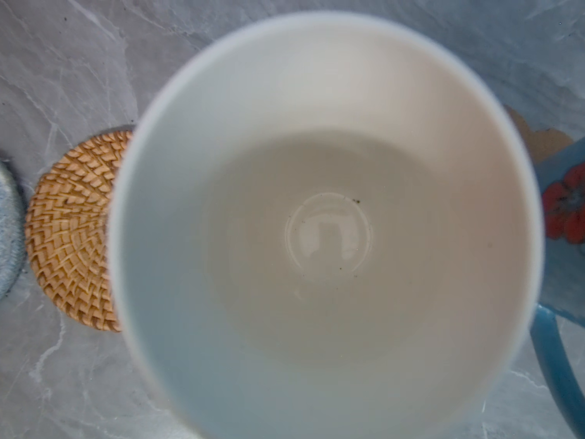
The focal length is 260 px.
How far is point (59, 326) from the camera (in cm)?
15.2
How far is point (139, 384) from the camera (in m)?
0.152
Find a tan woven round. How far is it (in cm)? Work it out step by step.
Location: (68, 207)
Edge pixels: (70, 316), (80, 144)
Apparent span = sqrt((80 - 70)^2 + (316 - 144)^2) = 172 px
True span: about 9.2 cm
Depth = focal length * true span / apparent span = 260 * 9.2 / 172 = 13.9 cm
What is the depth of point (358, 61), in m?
0.054
